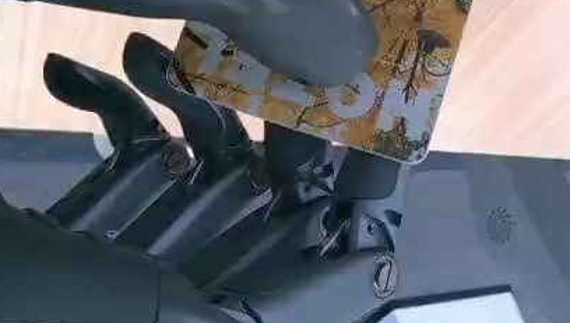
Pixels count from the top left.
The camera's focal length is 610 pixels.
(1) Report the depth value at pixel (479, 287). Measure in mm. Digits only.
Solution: 3709
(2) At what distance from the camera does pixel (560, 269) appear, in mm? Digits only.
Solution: 1300
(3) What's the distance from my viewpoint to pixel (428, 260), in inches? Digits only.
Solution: 121.3
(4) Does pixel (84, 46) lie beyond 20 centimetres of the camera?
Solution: yes
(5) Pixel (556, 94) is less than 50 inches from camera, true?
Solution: yes
